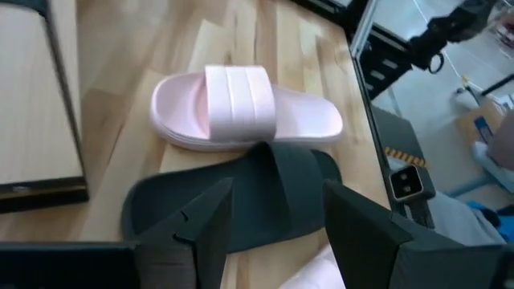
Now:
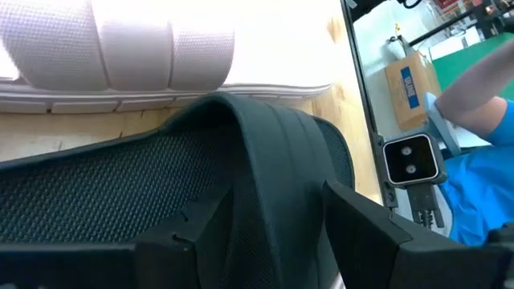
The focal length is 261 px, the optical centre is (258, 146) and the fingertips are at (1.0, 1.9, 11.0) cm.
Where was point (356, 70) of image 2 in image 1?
[370, 127]
